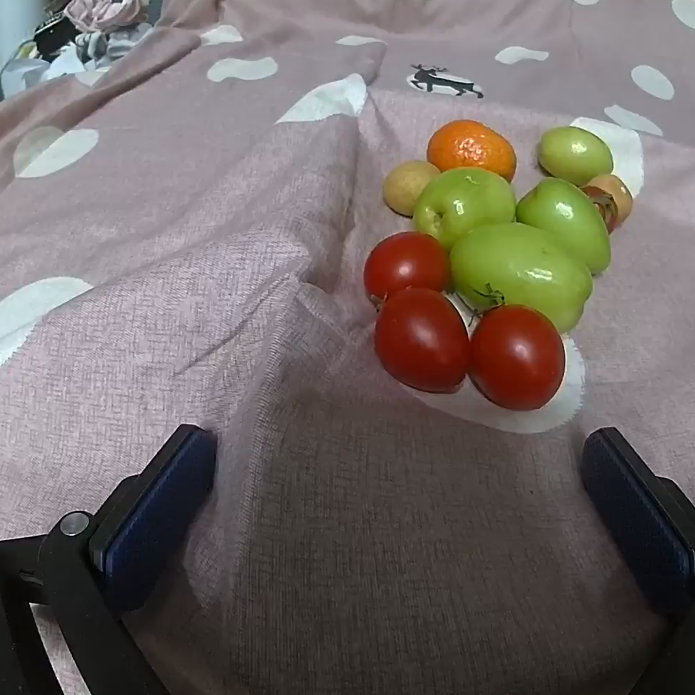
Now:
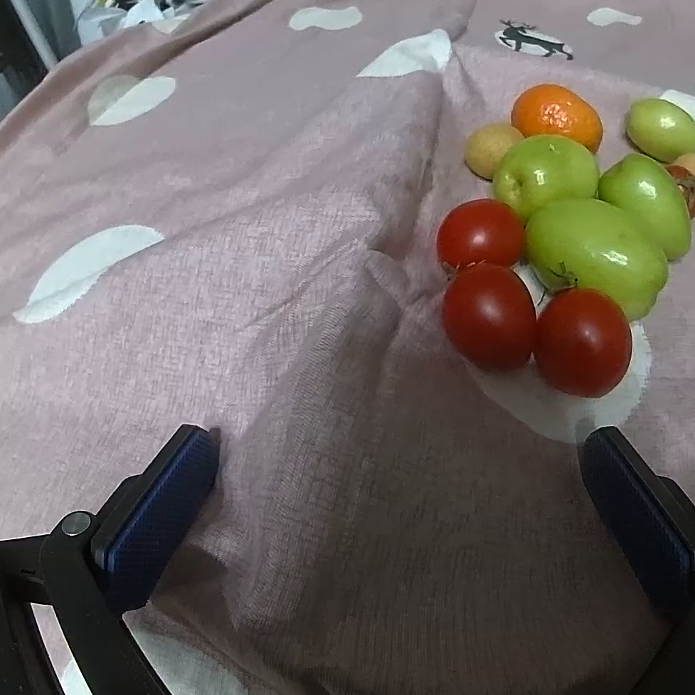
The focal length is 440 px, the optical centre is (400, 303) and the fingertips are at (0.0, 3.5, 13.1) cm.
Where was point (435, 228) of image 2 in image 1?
[361, 263]
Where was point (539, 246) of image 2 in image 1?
[463, 271]
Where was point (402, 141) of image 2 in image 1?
[324, 180]
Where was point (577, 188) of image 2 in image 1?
[496, 215]
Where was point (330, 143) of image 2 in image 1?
[253, 187]
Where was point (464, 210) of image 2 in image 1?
[387, 244]
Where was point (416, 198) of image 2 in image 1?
[340, 236]
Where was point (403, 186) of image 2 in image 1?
[328, 223]
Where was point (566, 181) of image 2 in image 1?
[485, 209]
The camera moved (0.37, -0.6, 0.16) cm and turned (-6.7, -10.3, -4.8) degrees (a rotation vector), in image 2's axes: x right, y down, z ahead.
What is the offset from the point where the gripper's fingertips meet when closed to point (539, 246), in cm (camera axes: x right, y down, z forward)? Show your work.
In image 1: (463, 271)
Lens distortion: too large to triangulate
Depth by eye ≈ 13.3 cm
Right of the camera ≈ 4.4 cm
Down from the camera ≈ -1.8 cm
From the fingertips = (right, down, depth) − fingertips = (4.4, -1.8, 13.3) − (0.0, 3.5, 13.1) = (4.4, -5.3, 0.2) cm
Would closing now pinch that exact spot? no
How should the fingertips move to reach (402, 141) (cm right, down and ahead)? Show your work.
In image 1: (324, 180)
Lens distortion: too large to triangulate
Depth by eye ≈ 15.0 cm
Right of the camera ≈ 0.1 cm
Down from the camera ≈ -5.8 cm
From the fingertips = (right, down, depth) − fingertips = (0.1, -5.8, 15.0) − (0.0, 3.5, 13.1) = (0.1, -9.3, 1.9) cm
Would closing now pinch that exact spot? no
